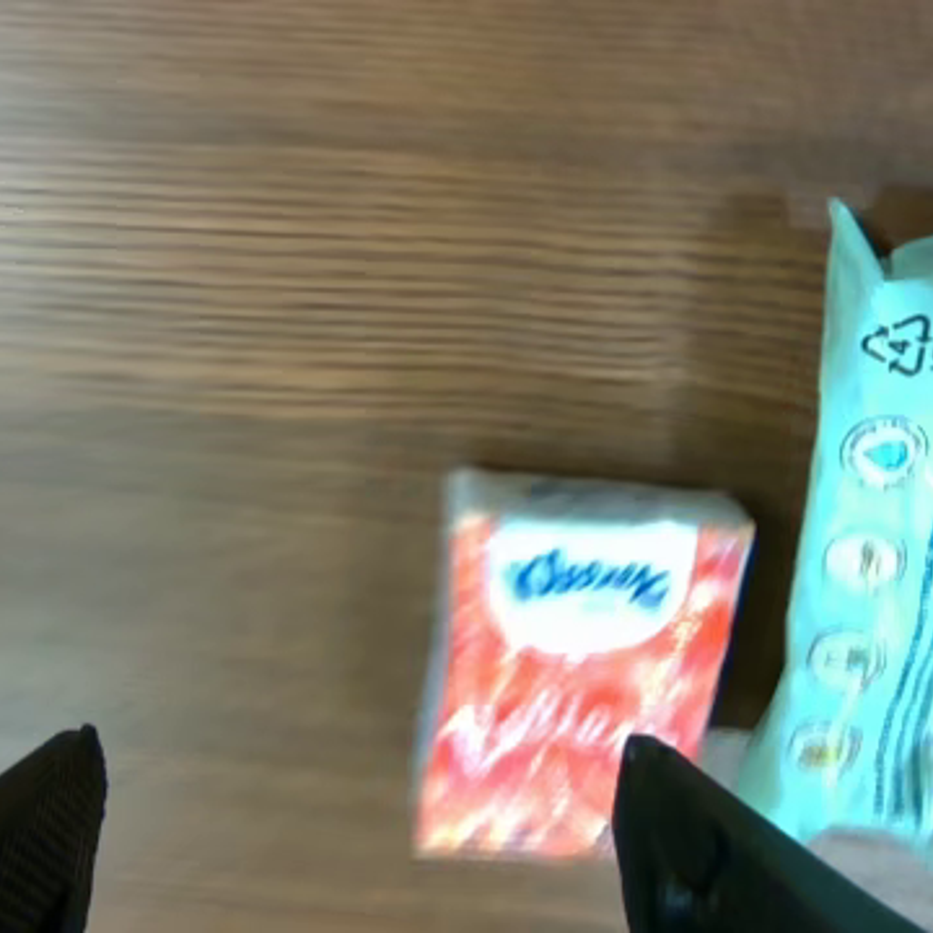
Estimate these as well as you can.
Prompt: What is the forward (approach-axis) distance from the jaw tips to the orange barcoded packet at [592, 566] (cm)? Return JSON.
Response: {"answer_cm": 5.5}

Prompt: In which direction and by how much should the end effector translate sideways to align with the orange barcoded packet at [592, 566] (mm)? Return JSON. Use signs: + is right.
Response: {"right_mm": 41}

